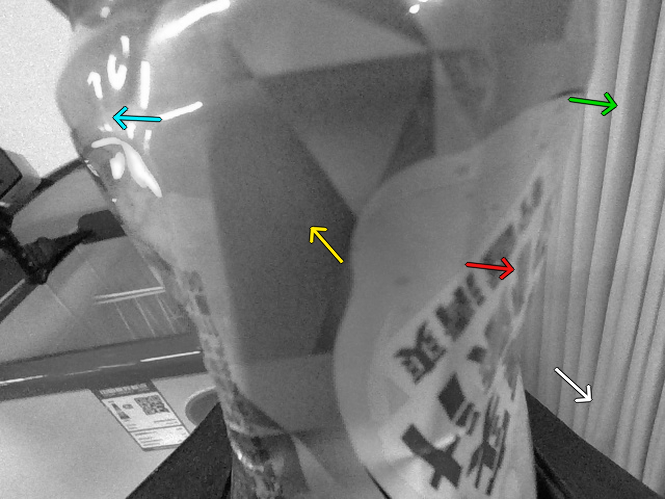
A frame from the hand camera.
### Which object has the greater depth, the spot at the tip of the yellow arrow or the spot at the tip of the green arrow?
spot at the tip of the green arrow

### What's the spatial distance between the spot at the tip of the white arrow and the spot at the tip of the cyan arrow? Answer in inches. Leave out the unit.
27.0

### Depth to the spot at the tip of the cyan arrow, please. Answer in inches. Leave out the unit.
2.0

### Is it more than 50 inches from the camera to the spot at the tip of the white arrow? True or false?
False.

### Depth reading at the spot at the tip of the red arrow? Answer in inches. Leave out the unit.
2.4

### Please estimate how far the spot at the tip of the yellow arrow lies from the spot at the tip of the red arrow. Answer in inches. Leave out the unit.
1.2

